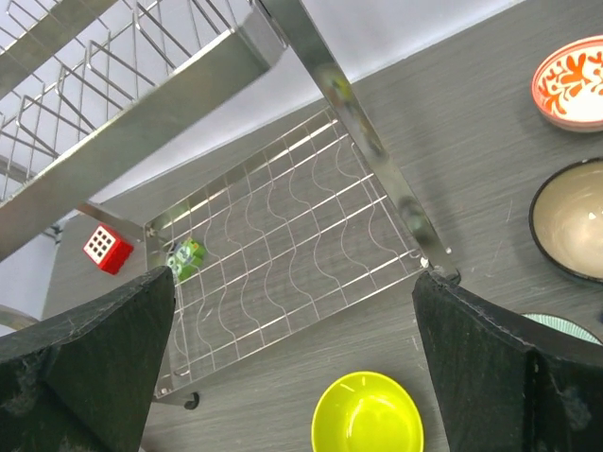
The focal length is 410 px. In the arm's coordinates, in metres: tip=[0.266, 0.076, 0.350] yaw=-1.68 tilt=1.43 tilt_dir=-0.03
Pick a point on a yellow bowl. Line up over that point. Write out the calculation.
Yellow bowl: at (366, 421)
Spot straight below the gripper: (461, 400)
Gap right in the image ≈ -0.097 m
Gap up in the image ≈ -0.016 m
Image right, in the arm's axes = (cos(yaw), sin(yaw)) = (cos(-1.68), sin(-1.68)) = (-0.109, -0.994)
Image up, in the arm's axes = (-sin(yaw), cos(yaw)) = (0.994, -0.109)
Move = gap right * image right + gap up * image up = -0.097 * (-0.109, -0.994) + (-0.016) * (0.994, -0.109) = (-0.005, 0.098) m
Target = tip + move = (0.266, 0.076) + (-0.005, 0.098) = (0.261, 0.174) m
Distance to move = sqrt((-0.005)^2 + 0.098^2) = 0.098 m
Lined up before the move (within 0.02 m)? 0.098 >= 0.02, so no
